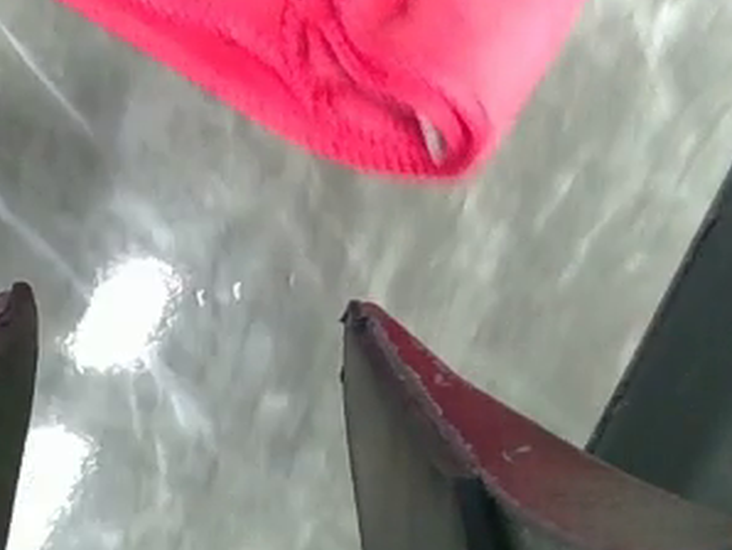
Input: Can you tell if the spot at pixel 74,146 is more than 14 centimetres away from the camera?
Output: yes
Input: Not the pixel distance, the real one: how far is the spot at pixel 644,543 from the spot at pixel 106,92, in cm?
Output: 20.6 centimetres
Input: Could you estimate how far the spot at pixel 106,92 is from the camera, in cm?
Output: 24.3 centimetres
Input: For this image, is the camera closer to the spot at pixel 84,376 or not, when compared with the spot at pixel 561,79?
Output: yes
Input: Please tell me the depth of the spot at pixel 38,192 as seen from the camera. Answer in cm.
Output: 23.9 centimetres
